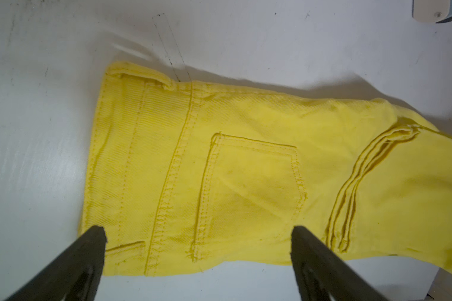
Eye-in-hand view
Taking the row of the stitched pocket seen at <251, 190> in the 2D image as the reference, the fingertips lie below it.
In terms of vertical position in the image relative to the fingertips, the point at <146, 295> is further down.
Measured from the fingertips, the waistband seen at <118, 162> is 0.102 m away.
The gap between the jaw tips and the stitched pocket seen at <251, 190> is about 0.133 m.
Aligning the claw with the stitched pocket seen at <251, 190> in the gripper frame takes 0.056 m right and 0.069 m down.
